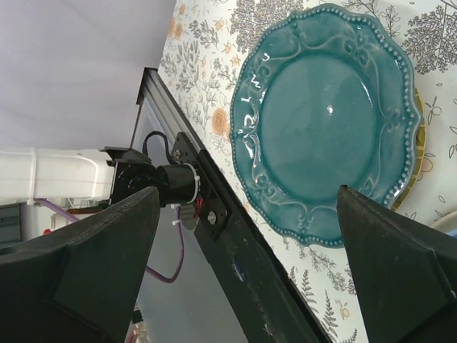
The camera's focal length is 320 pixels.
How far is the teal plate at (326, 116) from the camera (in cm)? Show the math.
Real span ≈ 19.4 cm
Edge pixels: (304, 244), (343, 9)
Span in pixels = √((343 - 304)² + (244 - 9)²) = 238 px
Depth = focal length × real span / span in pixels = 320 × 19.4 / 238 = 26.1 cm
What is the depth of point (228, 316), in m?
0.465
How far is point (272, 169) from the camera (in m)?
0.327
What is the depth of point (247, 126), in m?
0.342
